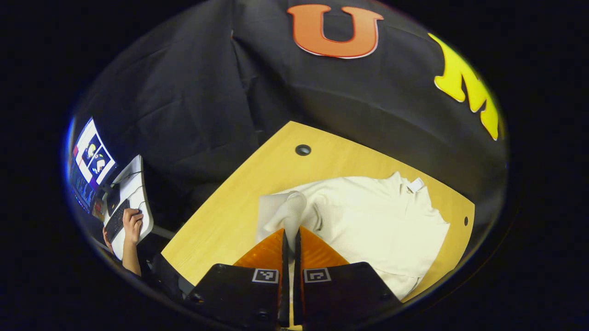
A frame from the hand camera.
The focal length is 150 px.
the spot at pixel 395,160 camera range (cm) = 45.8
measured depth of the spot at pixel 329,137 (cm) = 57.2
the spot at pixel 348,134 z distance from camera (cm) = 50.9
